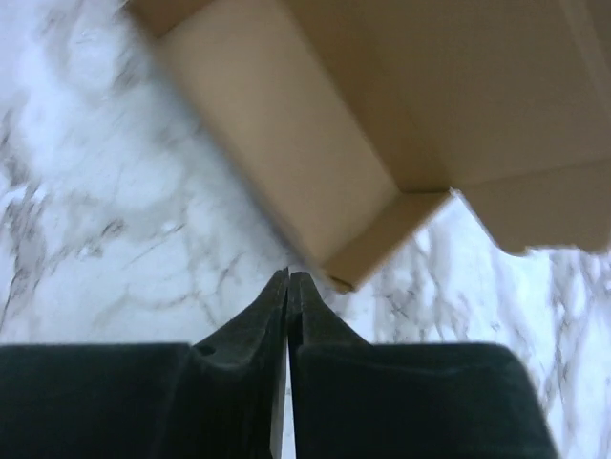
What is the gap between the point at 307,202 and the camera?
252 millimetres

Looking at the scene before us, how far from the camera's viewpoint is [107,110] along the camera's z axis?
214 millimetres

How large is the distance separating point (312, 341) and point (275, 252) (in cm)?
16.8

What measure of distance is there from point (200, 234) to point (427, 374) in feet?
0.692

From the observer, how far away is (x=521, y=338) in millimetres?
320

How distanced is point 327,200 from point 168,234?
0.345 ft

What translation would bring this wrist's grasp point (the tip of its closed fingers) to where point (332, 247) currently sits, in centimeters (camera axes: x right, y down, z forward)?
(2.4, -0.7, 10.8)

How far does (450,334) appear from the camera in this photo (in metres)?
0.292

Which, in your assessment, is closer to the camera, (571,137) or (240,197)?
(571,137)

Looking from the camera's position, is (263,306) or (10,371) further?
(263,306)

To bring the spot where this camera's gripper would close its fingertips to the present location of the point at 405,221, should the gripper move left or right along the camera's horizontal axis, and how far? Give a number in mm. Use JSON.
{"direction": "right", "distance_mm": 69}

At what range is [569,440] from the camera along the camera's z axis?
1.093 ft

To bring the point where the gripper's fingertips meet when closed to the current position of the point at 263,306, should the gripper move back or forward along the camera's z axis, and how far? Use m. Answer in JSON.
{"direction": "back", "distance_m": 0.046}

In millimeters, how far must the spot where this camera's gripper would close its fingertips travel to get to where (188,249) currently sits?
101

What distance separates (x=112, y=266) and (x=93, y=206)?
0.035 metres

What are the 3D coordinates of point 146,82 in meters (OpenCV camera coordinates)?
(-0.096, -0.089, 0.223)

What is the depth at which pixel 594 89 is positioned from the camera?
146 mm

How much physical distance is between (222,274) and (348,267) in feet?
0.255

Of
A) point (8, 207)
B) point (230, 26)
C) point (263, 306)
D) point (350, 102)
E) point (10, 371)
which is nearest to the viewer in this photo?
point (10, 371)

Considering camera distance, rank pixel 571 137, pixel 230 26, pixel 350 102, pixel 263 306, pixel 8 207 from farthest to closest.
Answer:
pixel 350 102, pixel 230 26, pixel 8 207, pixel 571 137, pixel 263 306

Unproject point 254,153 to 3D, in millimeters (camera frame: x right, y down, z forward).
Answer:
(-34, -50, 240)

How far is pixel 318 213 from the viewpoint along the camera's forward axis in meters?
0.254

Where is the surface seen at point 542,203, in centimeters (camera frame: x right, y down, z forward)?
(12.2, -1.5, 19.2)

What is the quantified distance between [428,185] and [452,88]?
0.073m

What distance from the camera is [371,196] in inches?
10.61

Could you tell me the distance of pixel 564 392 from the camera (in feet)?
1.098

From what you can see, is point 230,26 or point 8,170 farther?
point 230,26
